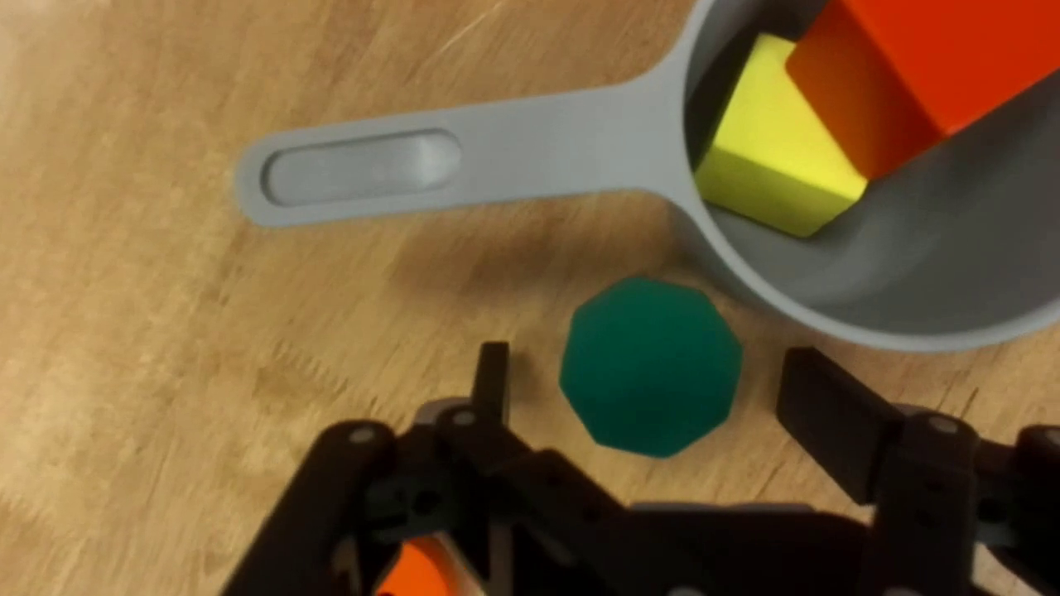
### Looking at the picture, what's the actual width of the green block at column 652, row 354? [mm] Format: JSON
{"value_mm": 37}

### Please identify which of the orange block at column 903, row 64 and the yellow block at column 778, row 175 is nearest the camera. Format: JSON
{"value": "orange block"}

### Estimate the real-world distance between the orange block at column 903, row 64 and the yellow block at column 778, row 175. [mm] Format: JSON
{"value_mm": 33}

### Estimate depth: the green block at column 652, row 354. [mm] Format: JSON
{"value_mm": 127}

